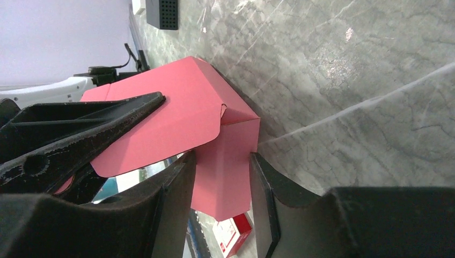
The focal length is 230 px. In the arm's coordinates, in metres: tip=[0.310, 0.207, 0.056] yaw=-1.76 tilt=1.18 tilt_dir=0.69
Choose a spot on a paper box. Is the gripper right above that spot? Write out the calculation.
Paper box: pixel (204, 120)
Going straight down, the gripper lands at: (222, 157)
Offset right in the image ~ 0.007 m (as if seen from straight overhead; perspective puts the point's pixel left of the landing spot)
Offset up in the image ~ 0.026 m
Image right, in the arm's axes = (cos(yaw), sin(yaw)) = (cos(-1.76), sin(-1.76)) = (-0.188, -0.982)
Image up, in the arm's axes = (-sin(yaw), cos(yaw)) = (0.982, -0.188)
Move = offset right * image right + offset up * image up = 0.007 * (-0.188, -0.982) + 0.026 * (0.982, -0.188) = (0.024, -0.012) m
New position = tip + move = (0.310, 0.207) + (0.024, -0.012) = (0.334, 0.195) m
Distance to move = sqrt(0.024**2 + (-0.012)**2) = 0.027 m
Lined up (within 0.02 m)? 0.027 >= 0.02, so no
